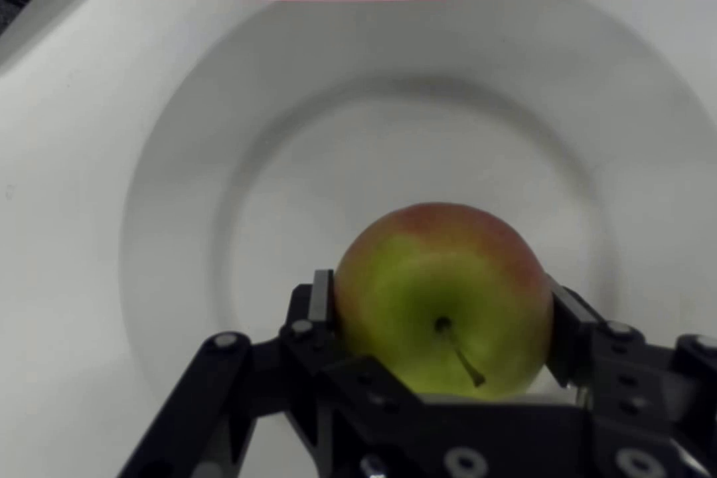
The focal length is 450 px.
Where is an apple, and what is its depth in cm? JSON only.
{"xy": [443, 294], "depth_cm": 13.0}
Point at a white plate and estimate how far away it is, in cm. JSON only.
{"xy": [358, 108], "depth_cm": 20.2}
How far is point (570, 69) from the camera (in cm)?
17.4
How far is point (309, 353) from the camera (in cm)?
11.0
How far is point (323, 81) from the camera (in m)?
0.199
